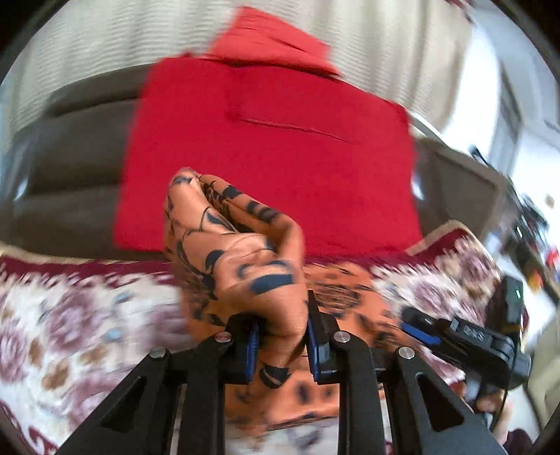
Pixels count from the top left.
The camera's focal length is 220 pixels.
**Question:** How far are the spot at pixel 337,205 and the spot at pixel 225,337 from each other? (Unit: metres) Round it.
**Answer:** 0.45 metres

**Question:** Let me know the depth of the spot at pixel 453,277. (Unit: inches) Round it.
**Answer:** 19 inches

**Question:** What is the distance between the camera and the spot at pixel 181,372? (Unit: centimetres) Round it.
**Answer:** 6 centimetres

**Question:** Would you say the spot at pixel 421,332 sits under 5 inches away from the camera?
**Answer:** no

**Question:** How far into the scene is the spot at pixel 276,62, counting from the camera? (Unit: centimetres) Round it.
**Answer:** 42 centimetres

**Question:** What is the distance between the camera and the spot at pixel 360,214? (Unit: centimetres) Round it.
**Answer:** 50 centimetres

